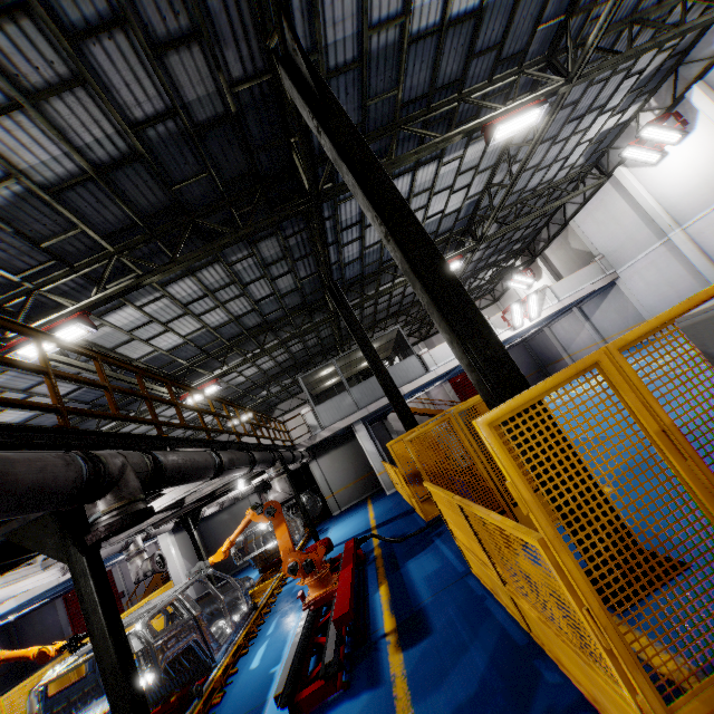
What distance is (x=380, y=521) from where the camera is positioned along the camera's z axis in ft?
40.8

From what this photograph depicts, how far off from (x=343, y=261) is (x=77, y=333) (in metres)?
9.08

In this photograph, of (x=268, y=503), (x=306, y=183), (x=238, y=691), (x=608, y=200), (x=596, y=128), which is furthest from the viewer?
(x=608, y=200)

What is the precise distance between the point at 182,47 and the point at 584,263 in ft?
75.8

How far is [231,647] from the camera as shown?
288 inches

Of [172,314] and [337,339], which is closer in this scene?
[172,314]

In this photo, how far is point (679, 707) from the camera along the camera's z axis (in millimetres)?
1839

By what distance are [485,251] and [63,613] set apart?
3914cm

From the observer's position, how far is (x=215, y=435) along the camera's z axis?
1163 inches

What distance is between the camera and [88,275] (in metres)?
8.62

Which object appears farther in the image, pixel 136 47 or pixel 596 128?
pixel 596 128

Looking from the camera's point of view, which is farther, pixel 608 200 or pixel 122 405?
pixel 608 200

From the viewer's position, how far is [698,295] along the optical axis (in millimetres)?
2396

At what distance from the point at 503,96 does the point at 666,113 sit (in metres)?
9.11

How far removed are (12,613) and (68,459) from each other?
84.3 ft

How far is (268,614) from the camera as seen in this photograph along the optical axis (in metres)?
9.13

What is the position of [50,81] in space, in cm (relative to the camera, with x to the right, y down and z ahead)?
(-449, -403, 523)

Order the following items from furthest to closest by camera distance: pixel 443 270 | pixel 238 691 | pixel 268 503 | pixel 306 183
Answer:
pixel 306 183
pixel 268 503
pixel 238 691
pixel 443 270

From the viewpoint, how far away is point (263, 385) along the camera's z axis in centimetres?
2375

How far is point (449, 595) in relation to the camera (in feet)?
17.3

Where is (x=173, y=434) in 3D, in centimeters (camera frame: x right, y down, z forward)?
(-1206, 510, 2347)

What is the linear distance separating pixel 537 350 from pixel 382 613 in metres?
29.2

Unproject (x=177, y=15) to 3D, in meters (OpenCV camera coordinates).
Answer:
(-2.65, -5.05, 5.28)
